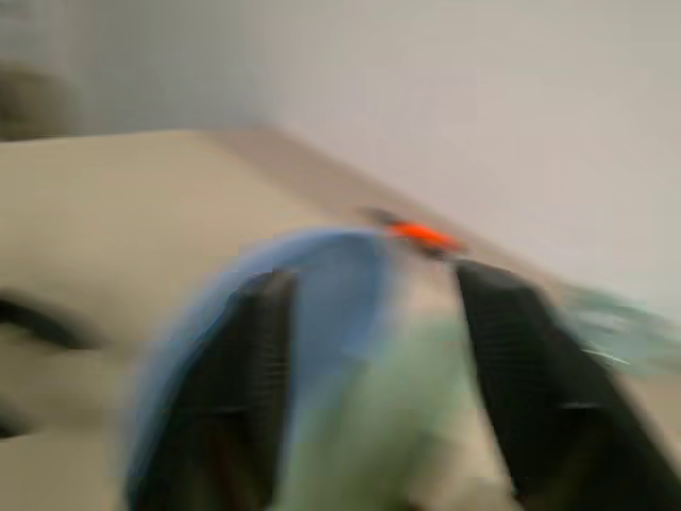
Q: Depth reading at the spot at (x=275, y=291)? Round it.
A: 0.08 metres
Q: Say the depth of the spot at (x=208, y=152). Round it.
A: 0.78 metres
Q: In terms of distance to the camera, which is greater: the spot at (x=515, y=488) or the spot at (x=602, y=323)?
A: The spot at (x=602, y=323)
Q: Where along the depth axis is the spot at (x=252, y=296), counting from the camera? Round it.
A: 0.08 metres
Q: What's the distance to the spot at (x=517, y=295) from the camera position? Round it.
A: 0.08 metres
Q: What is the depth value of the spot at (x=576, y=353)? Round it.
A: 0.07 metres
